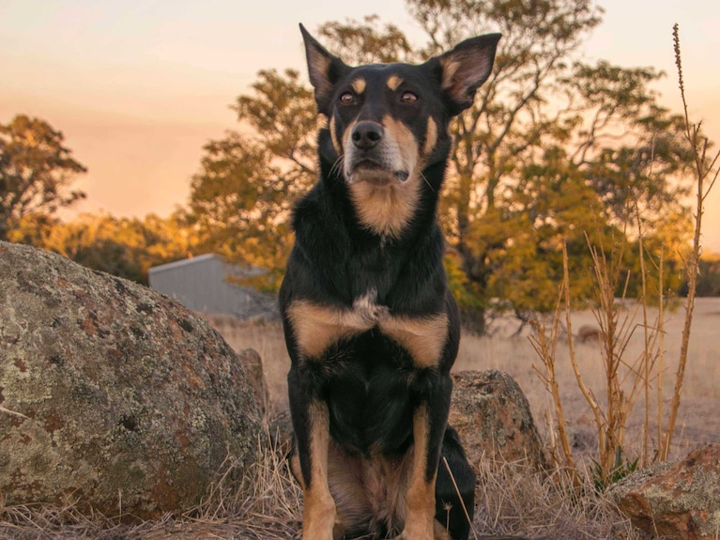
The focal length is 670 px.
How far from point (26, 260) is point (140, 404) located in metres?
0.99

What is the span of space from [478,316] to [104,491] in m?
15.1

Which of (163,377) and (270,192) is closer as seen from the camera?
(163,377)

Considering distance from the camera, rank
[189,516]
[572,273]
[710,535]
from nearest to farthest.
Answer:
[710,535]
[189,516]
[572,273]

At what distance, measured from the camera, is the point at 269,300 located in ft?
67.0

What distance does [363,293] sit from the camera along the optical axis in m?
3.07

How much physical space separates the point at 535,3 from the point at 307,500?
17.1m

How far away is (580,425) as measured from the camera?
7584mm

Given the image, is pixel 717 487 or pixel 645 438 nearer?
pixel 717 487

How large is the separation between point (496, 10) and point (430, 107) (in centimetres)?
1581

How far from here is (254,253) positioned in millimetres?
17277

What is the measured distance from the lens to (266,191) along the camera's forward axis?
17239mm

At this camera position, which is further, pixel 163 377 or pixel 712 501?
pixel 163 377

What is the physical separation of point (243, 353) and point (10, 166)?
34.5m

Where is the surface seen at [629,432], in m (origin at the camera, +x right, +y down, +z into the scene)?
(2.77, 1.67, 6.88)

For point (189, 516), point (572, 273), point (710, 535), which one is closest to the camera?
point (710, 535)

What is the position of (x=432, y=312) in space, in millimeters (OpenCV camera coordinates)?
(335, 195, 3115)

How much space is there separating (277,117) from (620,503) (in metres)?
15.3

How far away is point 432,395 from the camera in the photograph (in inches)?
121

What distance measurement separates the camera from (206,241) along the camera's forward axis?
17.8 m

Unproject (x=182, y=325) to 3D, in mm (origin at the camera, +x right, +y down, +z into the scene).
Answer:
(-1074, 335, 4109)

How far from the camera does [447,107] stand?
11.9 feet

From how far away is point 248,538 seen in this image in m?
3.51
